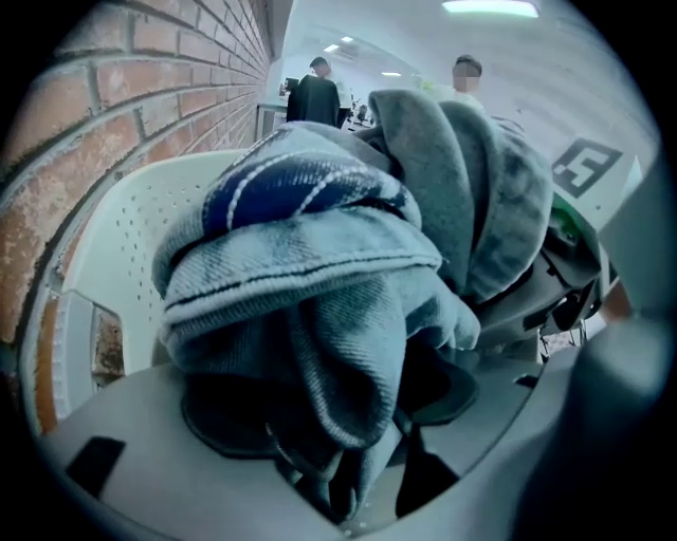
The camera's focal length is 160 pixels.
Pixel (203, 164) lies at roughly 28 cm from the camera.
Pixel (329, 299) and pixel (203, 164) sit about 46 cm from each other.
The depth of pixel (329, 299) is 8 cm.
